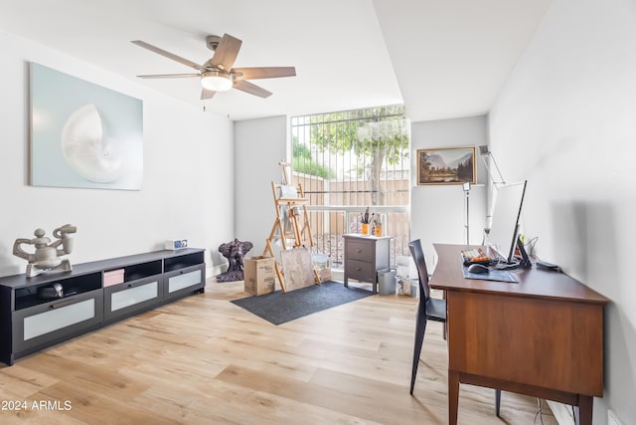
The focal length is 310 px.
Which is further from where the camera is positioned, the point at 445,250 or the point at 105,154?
the point at 105,154

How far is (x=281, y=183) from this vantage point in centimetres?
505

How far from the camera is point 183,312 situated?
11.1 feet

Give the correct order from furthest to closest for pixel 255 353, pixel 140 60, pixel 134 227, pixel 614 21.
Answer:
pixel 134 227, pixel 140 60, pixel 255 353, pixel 614 21

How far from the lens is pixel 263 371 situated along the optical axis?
7.14 feet

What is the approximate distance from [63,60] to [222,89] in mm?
1614

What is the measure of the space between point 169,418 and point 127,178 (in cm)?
275

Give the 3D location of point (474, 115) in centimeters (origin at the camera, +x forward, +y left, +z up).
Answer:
(401, -204, 125)

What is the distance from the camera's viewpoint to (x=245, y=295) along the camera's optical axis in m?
3.97

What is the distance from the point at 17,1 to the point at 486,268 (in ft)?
11.7

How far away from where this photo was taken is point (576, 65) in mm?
1477

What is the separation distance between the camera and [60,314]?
8.33 ft

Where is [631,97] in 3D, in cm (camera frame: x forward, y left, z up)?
(108, -110, 40)

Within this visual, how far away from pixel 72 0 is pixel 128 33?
17.0 inches

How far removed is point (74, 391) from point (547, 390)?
2.59m

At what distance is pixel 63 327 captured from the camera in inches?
101

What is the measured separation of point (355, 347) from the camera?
254 cm

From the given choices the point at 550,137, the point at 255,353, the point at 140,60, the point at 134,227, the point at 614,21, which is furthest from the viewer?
the point at 134,227

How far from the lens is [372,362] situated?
2.30 meters

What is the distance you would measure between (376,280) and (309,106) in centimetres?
265

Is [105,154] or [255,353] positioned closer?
[255,353]

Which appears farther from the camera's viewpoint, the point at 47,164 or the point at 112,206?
the point at 112,206

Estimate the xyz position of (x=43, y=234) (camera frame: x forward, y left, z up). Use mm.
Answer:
(2586, 2305, -183)
